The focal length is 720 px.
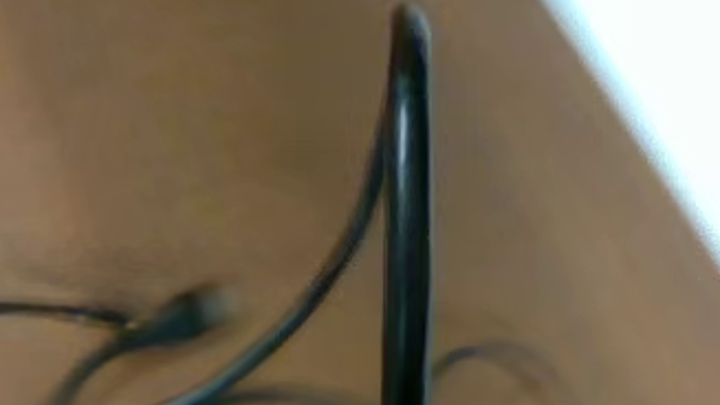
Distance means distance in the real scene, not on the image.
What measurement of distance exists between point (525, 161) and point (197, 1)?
9.51 inches

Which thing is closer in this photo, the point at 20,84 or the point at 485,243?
the point at 20,84

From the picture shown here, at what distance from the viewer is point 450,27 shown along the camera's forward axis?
0.53 metres

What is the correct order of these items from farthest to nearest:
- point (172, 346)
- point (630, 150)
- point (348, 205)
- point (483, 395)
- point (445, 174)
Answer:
point (630, 150), point (445, 174), point (348, 205), point (483, 395), point (172, 346)

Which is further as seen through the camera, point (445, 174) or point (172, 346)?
point (445, 174)

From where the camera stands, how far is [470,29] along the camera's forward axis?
1.774 feet

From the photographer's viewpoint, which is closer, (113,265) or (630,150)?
(113,265)

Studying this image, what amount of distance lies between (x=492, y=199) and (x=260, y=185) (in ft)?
0.50

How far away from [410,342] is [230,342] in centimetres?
28.4

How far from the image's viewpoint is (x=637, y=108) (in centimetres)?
56.0

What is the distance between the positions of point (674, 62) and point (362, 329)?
330 millimetres

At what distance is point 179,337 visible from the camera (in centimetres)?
35.2

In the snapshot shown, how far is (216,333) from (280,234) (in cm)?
6.8

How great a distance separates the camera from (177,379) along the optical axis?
34.2 centimetres

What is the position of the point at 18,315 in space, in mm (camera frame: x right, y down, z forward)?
(-154, 52, 334)

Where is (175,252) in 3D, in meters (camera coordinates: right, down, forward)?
(-0.094, 0.026, 0.374)

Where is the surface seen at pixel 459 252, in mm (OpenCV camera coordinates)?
(61, 30, 432)

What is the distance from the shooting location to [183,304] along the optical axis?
0.36 meters

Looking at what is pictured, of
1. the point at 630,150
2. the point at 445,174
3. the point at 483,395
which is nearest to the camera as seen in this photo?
the point at 483,395

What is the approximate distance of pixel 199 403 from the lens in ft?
1.10

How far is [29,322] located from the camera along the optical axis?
0.33 meters

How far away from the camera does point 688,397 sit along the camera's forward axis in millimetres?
433

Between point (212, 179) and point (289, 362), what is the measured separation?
0.11m
